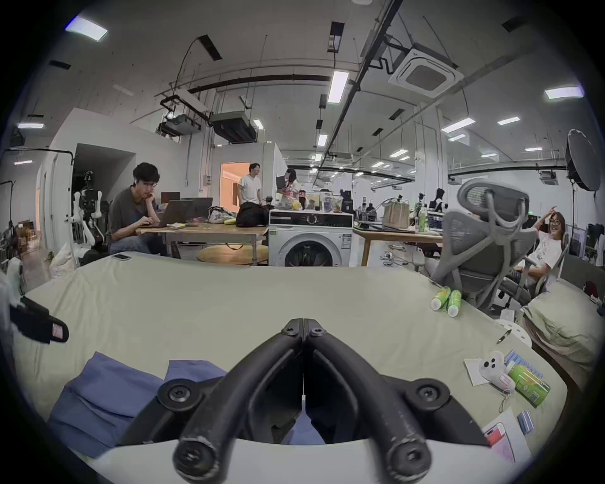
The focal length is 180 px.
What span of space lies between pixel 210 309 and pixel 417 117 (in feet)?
23.919

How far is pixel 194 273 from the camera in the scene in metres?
0.733

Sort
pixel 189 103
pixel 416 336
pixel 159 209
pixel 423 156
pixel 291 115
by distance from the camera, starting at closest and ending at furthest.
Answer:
pixel 416 336
pixel 189 103
pixel 159 209
pixel 423 156
pixel 291 115

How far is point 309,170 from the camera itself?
24.639ft

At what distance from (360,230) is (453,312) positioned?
2.787 feet

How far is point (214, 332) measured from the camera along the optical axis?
1.232ft

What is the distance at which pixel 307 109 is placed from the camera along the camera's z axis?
6195mm

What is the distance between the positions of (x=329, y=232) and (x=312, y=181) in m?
6.978

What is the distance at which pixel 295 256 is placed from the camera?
4.201ft

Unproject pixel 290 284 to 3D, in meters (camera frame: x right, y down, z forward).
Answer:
(-0.048, 0.173, 0.716)

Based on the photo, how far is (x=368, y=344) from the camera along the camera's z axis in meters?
0.365

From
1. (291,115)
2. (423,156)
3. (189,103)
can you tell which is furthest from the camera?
(291,115)

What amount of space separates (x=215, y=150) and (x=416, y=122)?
7472 millimetres

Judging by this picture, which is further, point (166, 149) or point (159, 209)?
point (166, 149)

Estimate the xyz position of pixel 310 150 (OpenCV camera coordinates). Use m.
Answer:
(0.367, -4.210, 7.511)

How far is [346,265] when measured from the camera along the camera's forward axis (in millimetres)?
1277

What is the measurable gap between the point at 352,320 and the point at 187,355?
432 mm

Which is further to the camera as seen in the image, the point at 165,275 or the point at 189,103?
the point at 189,103

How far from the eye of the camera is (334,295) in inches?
24.71

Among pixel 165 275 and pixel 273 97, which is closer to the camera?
pixel 165 275

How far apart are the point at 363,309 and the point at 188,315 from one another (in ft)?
1.754

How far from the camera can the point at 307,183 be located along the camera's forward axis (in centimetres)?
768.1

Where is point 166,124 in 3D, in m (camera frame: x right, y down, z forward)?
(-4.055, -3.497, 3.543)
